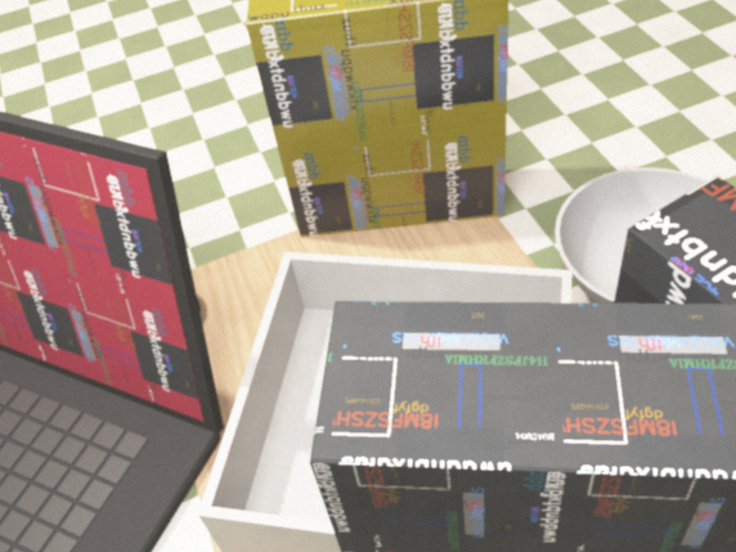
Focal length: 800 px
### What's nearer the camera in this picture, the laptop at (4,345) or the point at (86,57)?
laptop at (4,345)

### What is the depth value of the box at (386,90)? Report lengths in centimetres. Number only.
55.6

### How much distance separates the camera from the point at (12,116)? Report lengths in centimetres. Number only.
44.4

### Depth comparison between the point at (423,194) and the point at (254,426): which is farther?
point at (423,194)

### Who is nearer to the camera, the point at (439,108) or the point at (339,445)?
point at (339,445)

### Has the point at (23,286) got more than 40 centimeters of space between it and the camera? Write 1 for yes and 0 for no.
1

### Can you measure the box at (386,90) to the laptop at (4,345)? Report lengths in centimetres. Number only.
33.8

